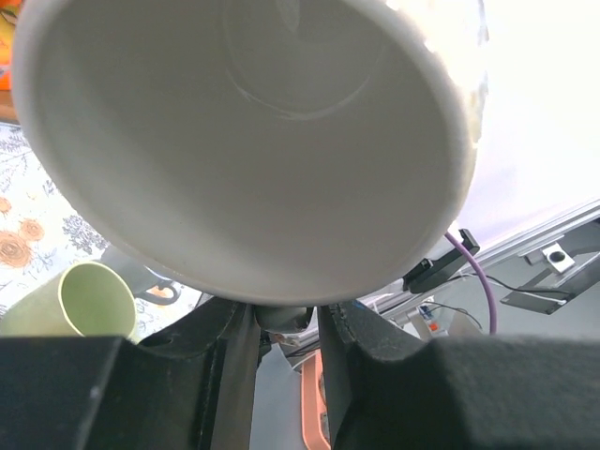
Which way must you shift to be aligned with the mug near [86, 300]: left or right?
left
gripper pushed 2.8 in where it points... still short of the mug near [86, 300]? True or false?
True
